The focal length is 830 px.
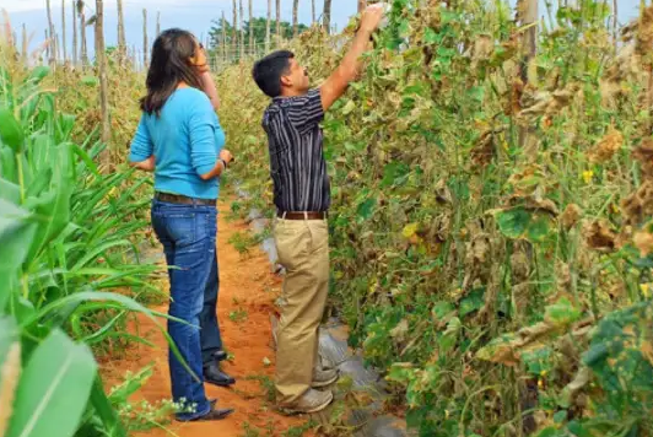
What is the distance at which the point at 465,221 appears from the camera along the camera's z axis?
8.92 ft

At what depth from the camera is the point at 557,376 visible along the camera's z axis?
1802 millimetres

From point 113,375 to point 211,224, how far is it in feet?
3.61

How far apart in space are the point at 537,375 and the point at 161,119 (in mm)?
2168

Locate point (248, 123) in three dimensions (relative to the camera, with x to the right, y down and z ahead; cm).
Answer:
(-91, -111, 964)

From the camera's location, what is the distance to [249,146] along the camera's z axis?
9.07 metres

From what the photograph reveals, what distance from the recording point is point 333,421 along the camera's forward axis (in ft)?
11.5

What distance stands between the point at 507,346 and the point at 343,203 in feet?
10.5

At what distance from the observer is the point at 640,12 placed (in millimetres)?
1598

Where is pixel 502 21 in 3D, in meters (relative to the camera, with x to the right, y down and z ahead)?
(0.55, -0.61, 2.58)

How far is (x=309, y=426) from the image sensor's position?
380 centimetres

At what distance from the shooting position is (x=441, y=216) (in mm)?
2853

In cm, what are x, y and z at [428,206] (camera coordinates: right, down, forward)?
(39, -4, 316)

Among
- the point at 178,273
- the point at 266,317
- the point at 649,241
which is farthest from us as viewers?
the point at 266,317

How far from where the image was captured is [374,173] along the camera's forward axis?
4.03 meters

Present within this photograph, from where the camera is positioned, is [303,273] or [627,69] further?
[303,273]

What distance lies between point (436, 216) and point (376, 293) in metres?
1.18

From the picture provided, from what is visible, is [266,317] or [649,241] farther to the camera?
[266,317]

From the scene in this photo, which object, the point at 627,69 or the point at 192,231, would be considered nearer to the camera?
the point at 627,69

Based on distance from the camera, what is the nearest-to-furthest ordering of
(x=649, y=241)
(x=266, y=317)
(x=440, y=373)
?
1. (x=649, y=241)
2. (x=440, y=373)
3. (x=266, y=317)

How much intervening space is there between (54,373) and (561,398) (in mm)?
995

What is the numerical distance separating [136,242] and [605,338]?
15.5 ft

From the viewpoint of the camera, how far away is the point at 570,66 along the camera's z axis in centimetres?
202
